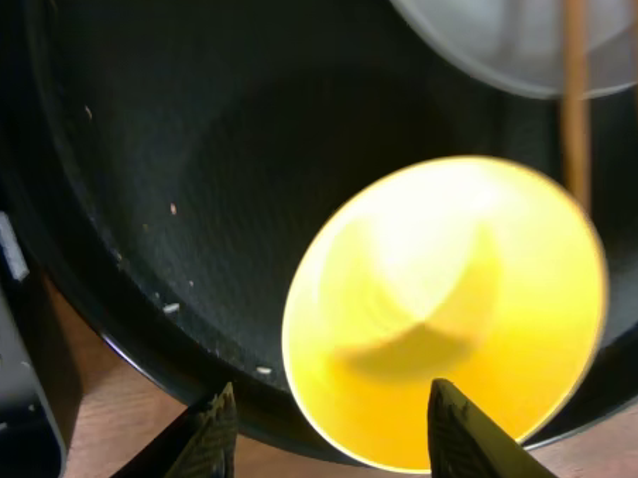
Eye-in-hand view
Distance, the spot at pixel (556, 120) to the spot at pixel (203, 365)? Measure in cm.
Approximately 18.5 cm.

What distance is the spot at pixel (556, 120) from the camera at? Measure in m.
Roughly 0.195 m.

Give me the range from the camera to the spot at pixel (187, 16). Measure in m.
0.165 m, roughly.

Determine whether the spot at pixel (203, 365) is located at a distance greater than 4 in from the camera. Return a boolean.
true

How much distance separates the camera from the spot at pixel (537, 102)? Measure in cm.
About 19.1 cm from the camera.

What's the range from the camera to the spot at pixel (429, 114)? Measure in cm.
It's about 18.7 cm away.

